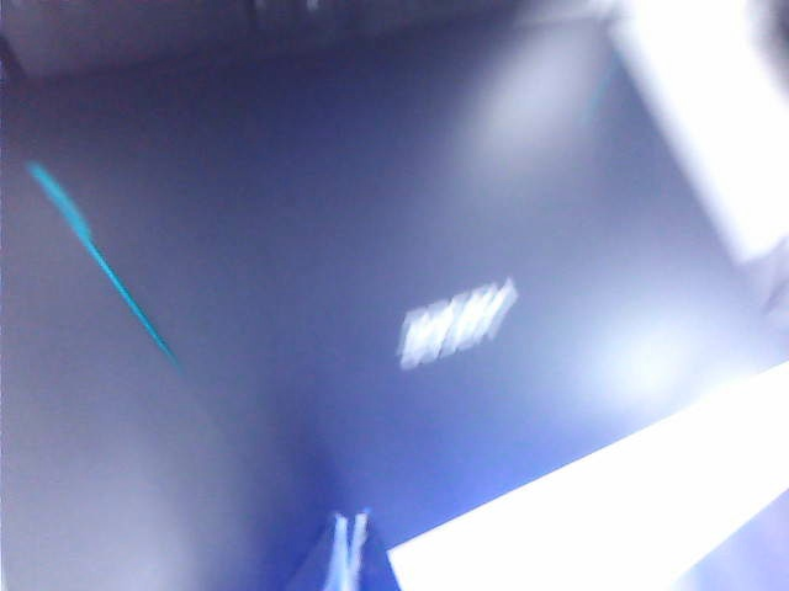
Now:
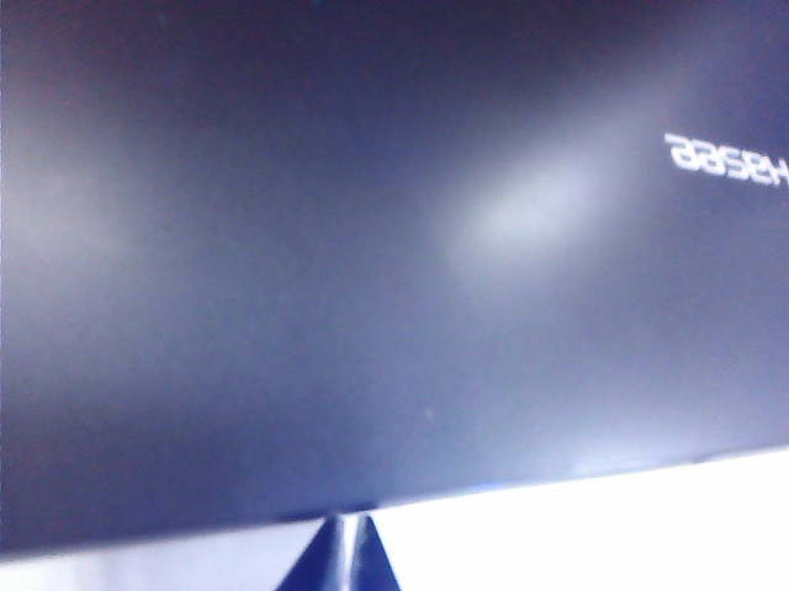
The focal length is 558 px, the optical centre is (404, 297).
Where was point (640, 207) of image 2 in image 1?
[384, 387]
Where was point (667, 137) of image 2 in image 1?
[405, 323]
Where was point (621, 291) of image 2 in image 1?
[371, 450]
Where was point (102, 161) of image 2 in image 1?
[95, 495]
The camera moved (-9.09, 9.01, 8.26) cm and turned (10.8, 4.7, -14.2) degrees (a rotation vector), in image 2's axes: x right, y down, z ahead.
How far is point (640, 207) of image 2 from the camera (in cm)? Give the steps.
In image 1: (384, 387)
Lens distortion: small
Without the rotation = (384, 387) rotated by (-10.8, -4.7, 14.2) degrees = (300, 486)
Shift in x = 300 - 640 = -340 px
Pixels from centre = 300 - 404 = -104 px
Depth = (focal length * move right - pixels from centre * move ahead) / shift = (558 * (-9.09) - (-104) * 8.26) / (-340) = (-5072.22 - (-859.04)) / (-340) = -4213.18 / (-340) = 12.4 cm
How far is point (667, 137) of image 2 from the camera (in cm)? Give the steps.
In image 1: (405, 323)
Lens distortion: small
Without the rotation = (405, 323) rotated by (-10.8, -4.7, 14.2) degrees = (339, 424)
Shift in x = 339 - 667 = -328 px
Pixels from centre = 339 - 404 = -65 px
Depth = (focal length * move right - pixels from centre * move ahead) / shift = (558 * (-9.09) - (-65) * 8.26) / (-328) = (-5072.22 - (-536.9)) / (-328) = -4535.32 / (-328) = 13.8 cm
